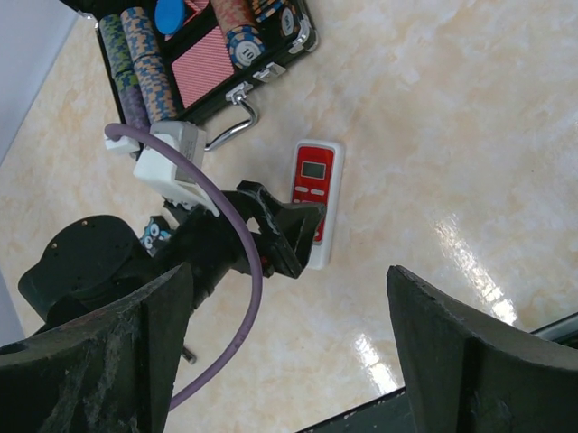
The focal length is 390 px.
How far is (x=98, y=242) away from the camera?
0.25 meters

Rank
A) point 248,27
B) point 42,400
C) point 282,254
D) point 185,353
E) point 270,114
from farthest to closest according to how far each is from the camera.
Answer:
point 185,353
point 270,114
point 248,27
point 282,254
point 42,400

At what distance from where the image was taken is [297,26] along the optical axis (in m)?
0.38

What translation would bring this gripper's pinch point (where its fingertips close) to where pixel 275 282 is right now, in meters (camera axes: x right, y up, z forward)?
(-0.016, -0.057, 0.312)

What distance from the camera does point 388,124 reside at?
0.37m

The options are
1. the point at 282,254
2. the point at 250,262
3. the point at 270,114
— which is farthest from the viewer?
the point at 270,114

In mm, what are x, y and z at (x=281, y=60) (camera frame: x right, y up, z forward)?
(-8, 160, 401)

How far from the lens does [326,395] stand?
0.43 meters

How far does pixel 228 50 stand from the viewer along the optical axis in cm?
42.7

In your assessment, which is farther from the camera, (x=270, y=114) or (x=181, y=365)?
(x=181, y=365)

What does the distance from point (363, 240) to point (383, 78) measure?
0.16m

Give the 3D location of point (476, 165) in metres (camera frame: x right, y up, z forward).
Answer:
(0.162, 0.044, 0.334)

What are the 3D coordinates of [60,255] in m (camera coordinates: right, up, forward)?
(-0.139, -0.024, 0.239)

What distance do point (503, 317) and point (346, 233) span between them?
0.534 ft

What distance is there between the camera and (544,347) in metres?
0.07

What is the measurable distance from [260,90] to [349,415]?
375 millimetres

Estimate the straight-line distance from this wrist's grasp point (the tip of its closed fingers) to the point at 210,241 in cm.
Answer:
16.5

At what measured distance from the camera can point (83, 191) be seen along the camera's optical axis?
0.67m

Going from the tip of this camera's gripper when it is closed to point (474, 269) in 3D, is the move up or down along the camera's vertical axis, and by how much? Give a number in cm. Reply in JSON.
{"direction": "down", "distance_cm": 2.5}

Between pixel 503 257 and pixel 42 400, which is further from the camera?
pixel 503 257

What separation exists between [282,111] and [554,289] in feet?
1.02

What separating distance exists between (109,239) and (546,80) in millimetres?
344

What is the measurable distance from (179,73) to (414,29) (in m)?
0.29

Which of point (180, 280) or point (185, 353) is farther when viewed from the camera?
point (185, 353)

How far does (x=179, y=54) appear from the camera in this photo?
492 millimetres

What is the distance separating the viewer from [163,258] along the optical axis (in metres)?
0.29

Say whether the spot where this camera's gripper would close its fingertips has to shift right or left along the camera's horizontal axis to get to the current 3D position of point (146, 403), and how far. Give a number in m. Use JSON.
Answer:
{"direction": "left", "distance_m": 0.037}
